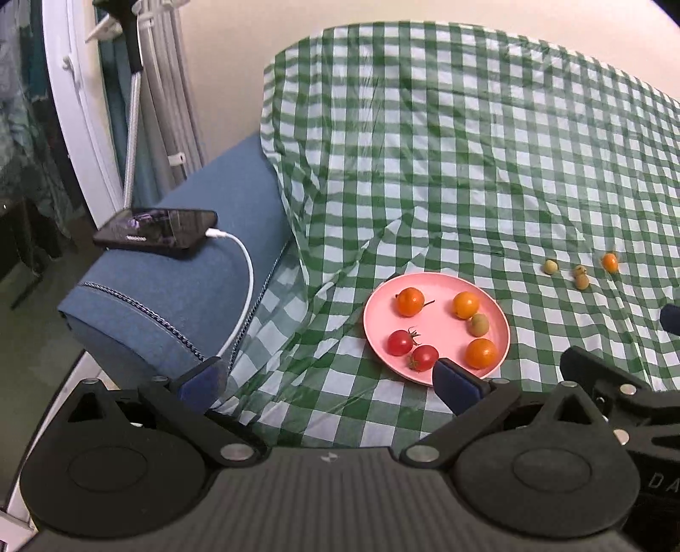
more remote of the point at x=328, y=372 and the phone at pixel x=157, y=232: the point at x=328, y=372
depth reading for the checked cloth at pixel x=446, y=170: 61.9 centimetres
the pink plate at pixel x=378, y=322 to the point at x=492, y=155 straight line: 47.7 centimetres
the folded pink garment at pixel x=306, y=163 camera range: no folded pink garment visible
